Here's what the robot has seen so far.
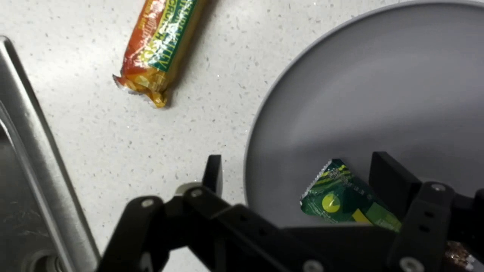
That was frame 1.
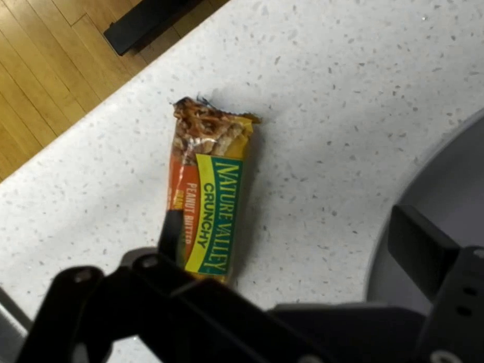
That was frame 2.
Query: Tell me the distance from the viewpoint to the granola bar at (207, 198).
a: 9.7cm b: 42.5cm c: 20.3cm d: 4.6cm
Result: c
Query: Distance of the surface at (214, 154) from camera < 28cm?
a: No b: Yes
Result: b
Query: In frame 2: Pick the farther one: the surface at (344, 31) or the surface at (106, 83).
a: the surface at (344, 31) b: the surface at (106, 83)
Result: b
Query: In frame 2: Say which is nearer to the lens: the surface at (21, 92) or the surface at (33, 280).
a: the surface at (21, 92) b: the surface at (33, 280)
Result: b
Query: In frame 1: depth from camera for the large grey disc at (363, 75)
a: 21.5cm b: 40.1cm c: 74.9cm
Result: a
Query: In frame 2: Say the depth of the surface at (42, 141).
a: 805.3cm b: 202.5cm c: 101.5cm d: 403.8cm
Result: c
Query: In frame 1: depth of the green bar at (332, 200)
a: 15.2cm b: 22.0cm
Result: b
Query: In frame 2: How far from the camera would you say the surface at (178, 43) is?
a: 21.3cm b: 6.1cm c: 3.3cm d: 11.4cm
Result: a
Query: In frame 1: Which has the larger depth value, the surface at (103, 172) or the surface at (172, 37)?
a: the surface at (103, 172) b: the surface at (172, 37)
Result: a
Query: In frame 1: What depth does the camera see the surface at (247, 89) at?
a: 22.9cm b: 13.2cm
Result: a
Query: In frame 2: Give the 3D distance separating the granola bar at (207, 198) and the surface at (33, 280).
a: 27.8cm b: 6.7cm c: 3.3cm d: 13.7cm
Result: d
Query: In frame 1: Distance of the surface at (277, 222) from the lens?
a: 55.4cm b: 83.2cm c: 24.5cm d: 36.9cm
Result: c
